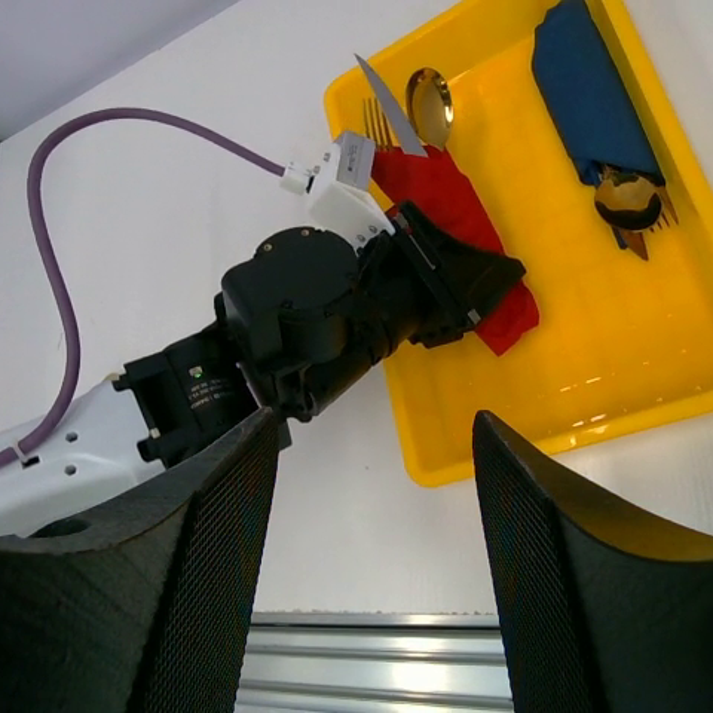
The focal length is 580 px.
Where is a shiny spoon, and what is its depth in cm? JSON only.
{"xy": [428, 89], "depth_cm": 43.7}
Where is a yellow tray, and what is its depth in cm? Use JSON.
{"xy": [642, 345], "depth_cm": 41.4}
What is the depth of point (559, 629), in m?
0.080
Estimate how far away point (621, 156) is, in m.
0.428
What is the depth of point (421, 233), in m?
0.385
